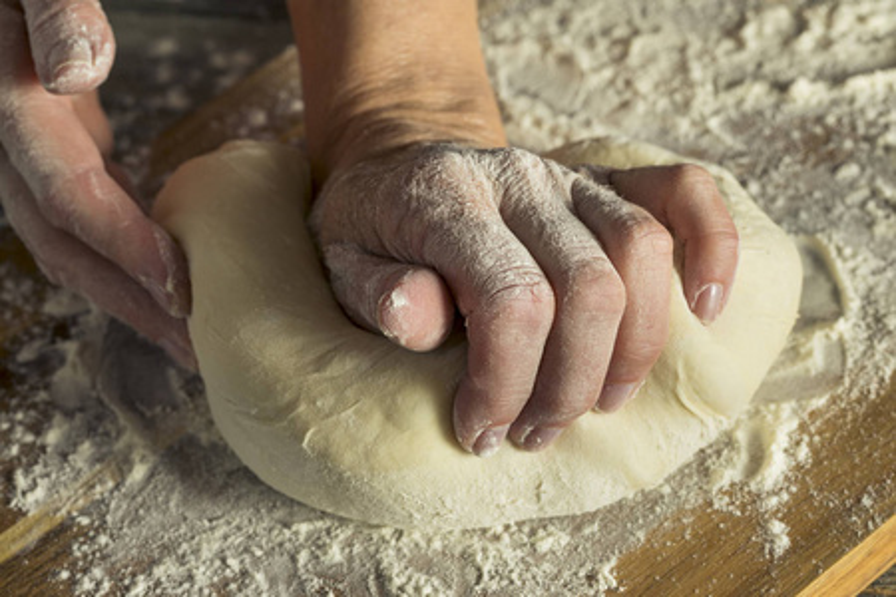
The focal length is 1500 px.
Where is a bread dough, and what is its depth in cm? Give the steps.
Location: (401, 397)
Edge pixels: (192, 331), (747, 402)
Size in the image = √((747 − 192)² + (402 − 331)²) = 560 px
Real size ≈ 18.5 cm
Distance from the camera = focal length × real size / size in the image = 1500 × 18.5 / 560 = 49.6 cm
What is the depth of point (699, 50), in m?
0.693
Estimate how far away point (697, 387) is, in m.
0.489
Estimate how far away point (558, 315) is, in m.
0.457
